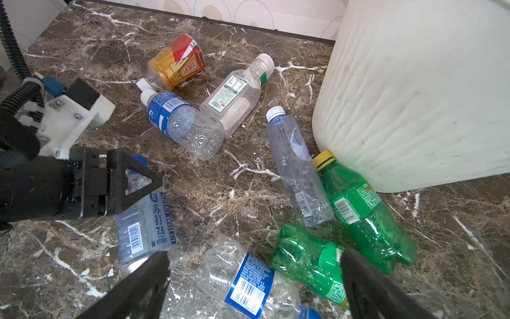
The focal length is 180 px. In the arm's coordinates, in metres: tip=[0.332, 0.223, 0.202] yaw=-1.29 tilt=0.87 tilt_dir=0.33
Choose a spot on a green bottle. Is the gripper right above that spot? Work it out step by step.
Green bottle: pixel (385, 243)
Going straight down, the gripper lands at: (260, 245)
Offset right in the image ≈ 0.153 m
Offset up in the image ≈ 0.004 m
Image right, in the arm's axes = (cos(yaw), sin(yaw)) = (cos(-1.29), sin(-1.29)) = (0.277, -0.961)
Image up, in the arm's axes = (-sin(yaw), cos(yaw)) = (0.961, 0.277)
Move = offset right * image right + offset up * image up = 0.153 * (0.277, -0.961) + 0.004 * (0.961, 0.277) = (0.046, -0.146) m
Goal = tip + move = (0.332, 0.223) + (0.046, -0.146) = (0.378, 0.077) m
Distance to move = sqrt(0.046^2 + (-0.146)^2) = 0.153 m
Lined up (within 0.02 m)? 0.153 >= 0.02, so no
